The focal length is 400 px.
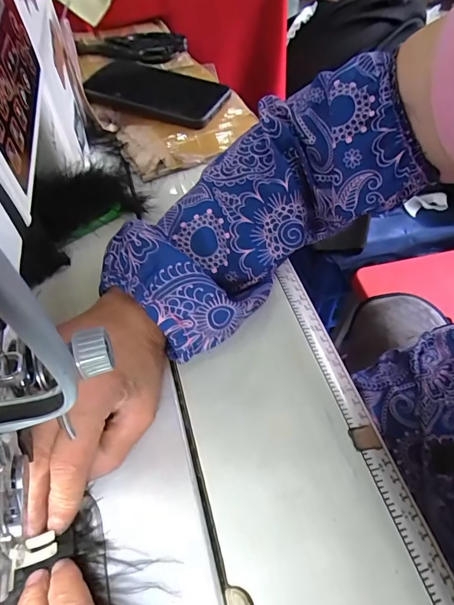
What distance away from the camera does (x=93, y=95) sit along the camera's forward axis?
0.454m

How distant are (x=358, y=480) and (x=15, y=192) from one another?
225mm

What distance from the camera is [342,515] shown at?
22.1cm

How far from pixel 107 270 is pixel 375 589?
9.05 inches

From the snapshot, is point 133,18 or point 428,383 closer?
point 428,383

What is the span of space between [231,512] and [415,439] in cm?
26.5

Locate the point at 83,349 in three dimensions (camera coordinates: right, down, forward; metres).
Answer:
(-0.050, 0.016, 0.141)

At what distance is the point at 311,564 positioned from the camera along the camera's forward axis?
209 millimetres

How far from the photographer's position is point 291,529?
0.219 meters

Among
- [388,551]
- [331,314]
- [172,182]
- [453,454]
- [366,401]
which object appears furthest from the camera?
[331,314]

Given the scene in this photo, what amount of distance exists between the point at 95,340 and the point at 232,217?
0.167 metres

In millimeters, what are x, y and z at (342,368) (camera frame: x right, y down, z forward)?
(81, 47, 286)

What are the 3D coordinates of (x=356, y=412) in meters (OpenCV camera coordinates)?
(0.084, 0.071, 0.263)

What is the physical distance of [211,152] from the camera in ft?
1.333

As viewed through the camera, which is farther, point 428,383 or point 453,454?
point 428,383

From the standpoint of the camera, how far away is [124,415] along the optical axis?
22.7 centimetres

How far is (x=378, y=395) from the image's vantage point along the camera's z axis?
444 millimetres

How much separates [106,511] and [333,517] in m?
0.124

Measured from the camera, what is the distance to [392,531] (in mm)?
217

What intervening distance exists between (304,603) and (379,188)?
24.4 centimetres

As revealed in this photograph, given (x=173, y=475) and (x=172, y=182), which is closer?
(x=173, y=475)

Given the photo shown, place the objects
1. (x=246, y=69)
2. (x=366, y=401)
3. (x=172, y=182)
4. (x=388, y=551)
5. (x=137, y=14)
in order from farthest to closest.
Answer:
(x=246, y=69), (x=137, y=14), (x=366, y=401), (x=172, y=182), (x=388, y=551)

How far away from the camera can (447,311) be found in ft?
2.381
